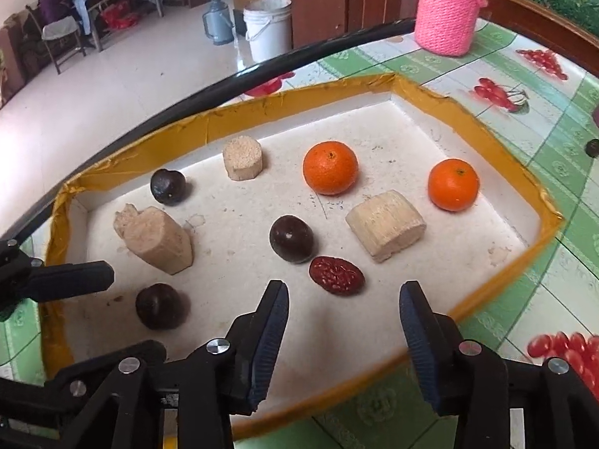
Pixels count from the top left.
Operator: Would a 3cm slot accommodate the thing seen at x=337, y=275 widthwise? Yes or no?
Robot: yes
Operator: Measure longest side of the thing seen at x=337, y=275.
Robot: approximately 3.2cm
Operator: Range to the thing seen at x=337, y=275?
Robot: approximately 16.0cm
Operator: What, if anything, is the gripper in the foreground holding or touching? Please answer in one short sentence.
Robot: The gripper is not holding anything.
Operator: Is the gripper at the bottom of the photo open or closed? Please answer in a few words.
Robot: It is open.
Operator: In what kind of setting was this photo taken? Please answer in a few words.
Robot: An indoor room.
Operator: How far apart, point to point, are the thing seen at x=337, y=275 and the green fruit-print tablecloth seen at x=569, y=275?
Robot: approximately 16.7cm
